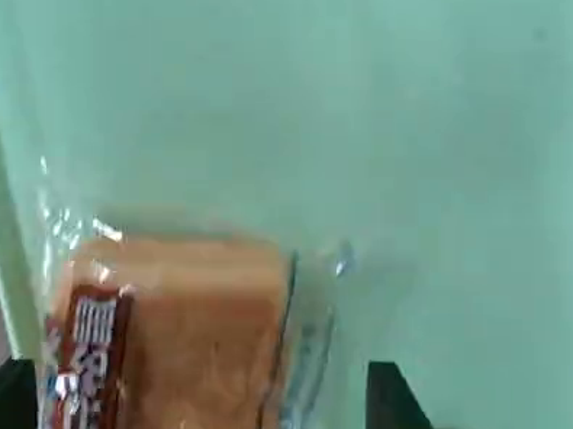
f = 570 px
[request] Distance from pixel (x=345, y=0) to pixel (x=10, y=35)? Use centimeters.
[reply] That's roughly 12.0 centimeters.
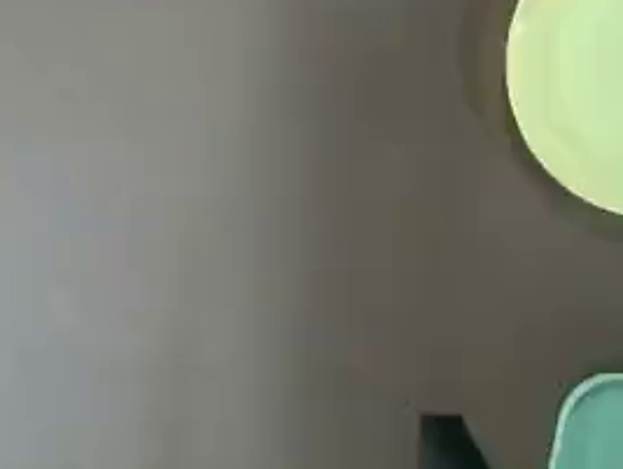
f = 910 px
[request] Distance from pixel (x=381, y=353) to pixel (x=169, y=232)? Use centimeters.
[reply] That's roughly 15.0 centimeters.
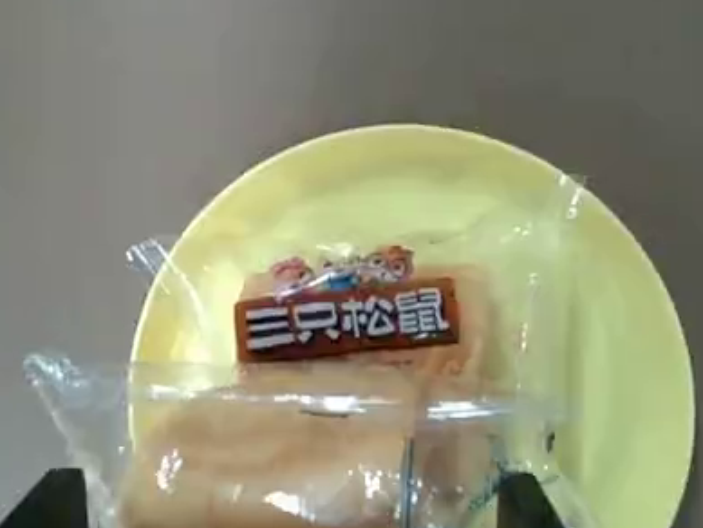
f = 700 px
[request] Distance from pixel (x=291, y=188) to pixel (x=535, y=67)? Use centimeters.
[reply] That's roughly 9.4 centimeters.
